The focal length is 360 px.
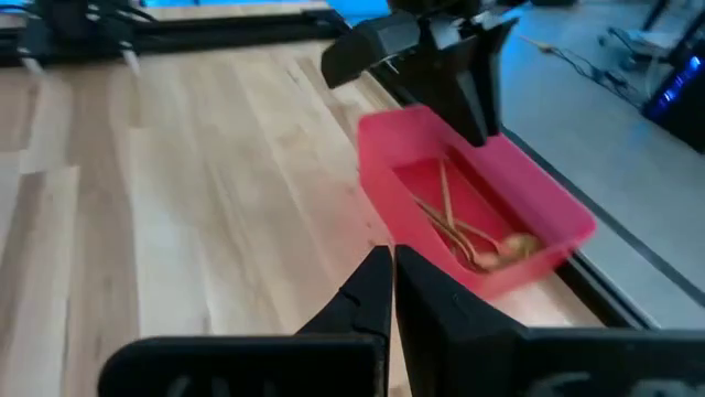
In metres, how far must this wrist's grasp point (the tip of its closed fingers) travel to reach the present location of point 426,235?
0.14

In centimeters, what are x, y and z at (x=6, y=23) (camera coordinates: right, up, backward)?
(-48.9, 24.2, -49.2)

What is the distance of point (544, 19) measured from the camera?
3.56 meters

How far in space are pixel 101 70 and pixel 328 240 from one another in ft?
1.32

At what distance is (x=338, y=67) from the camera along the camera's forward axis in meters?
0.19

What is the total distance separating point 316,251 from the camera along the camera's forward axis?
0.30 meters

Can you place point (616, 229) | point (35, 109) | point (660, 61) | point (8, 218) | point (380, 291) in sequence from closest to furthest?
point (380, 291) < point (8, 218) < point (35, 109) < point (616, 229) < point (660, 61)

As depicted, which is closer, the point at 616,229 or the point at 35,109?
the point at 35,109

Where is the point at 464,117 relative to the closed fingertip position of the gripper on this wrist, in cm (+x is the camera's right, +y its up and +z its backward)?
(6.2, 7.4, -13.6)

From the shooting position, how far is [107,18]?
1.566ft

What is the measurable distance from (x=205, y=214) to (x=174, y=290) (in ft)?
0.25

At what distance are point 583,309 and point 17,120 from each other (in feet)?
1.89

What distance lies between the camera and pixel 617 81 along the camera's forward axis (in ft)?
8.85

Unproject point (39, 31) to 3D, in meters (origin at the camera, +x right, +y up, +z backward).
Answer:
(-0.411, 0.214, -0.454)

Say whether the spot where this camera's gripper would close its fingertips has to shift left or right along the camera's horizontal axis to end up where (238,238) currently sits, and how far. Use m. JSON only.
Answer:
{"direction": "left", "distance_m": 0.113}

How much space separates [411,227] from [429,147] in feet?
0.48

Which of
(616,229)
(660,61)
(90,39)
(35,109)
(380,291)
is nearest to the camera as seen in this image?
(380,291)

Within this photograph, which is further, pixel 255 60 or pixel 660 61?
pixel 660 61

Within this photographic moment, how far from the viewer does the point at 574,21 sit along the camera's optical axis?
3.59 metres

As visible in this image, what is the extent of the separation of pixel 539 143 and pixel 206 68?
6.468 ft

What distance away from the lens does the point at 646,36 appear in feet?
9.56

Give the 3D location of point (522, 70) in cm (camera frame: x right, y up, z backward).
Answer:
(123.0, 96.9, -267.5)

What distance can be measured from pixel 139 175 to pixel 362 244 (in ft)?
0.73

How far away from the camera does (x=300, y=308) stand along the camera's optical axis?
0.27 metres

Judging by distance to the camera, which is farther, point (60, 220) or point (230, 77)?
point (230, 77)

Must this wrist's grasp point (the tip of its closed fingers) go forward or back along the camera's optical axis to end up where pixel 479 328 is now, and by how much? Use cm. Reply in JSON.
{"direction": "back", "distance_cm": 5.0}

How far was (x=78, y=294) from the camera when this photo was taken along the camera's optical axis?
0.25 m
